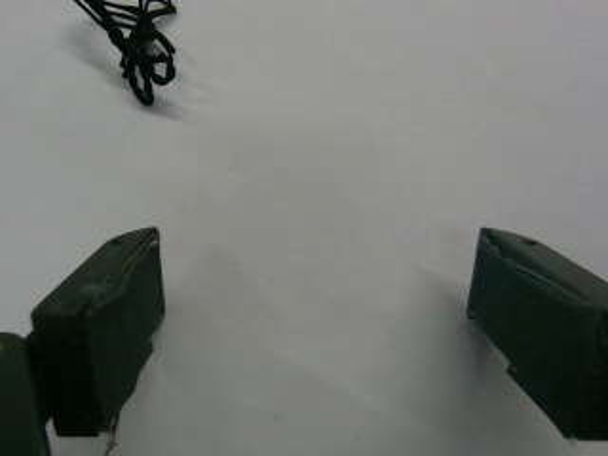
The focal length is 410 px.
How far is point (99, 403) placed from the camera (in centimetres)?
6.2

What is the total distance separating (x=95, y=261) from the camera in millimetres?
74

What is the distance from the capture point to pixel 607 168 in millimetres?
138

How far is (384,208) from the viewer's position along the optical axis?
0.410ft

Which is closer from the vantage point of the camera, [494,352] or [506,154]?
[494,352]

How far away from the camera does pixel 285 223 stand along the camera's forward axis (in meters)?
0.120

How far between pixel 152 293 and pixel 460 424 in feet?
0.246

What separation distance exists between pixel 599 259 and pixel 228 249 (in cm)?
10.4

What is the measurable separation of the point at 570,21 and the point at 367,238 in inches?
5.72

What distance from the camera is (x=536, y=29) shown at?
0.177 metres

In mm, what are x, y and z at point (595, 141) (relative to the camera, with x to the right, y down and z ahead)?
(98, -29, 144)

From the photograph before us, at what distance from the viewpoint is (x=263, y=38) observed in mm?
164

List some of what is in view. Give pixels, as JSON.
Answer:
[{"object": "black cord", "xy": [133, 37]}]

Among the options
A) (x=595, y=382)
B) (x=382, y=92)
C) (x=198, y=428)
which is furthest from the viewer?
(x=382, y=92)

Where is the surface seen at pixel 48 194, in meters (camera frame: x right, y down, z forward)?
(-0.078, -0.010, 0.121)

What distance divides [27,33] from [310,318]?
162mm

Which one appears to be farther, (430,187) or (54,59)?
(54,59)

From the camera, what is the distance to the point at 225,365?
99mm
